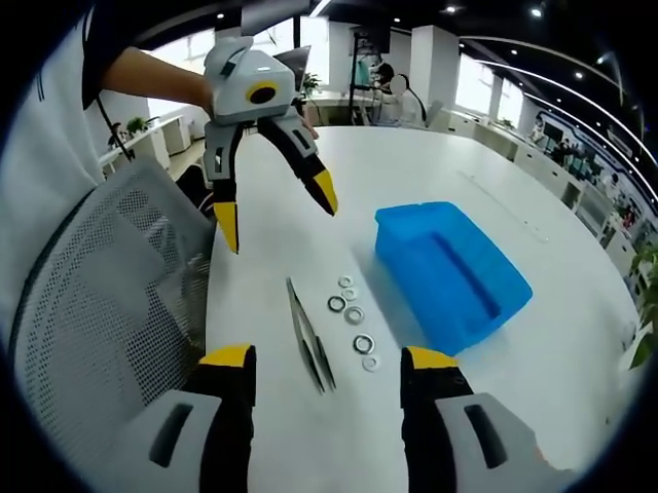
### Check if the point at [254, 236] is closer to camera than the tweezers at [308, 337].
no

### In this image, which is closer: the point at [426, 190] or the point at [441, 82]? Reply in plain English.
That would be the point at [426, 190].

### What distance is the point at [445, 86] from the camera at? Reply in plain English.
It's about 284.1 cm away.

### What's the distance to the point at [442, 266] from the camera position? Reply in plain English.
24.1 cm, roughly.

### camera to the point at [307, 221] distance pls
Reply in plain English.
The depth is 29.9 cm.

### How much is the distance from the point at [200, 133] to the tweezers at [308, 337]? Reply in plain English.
It's about 473.5 cm.

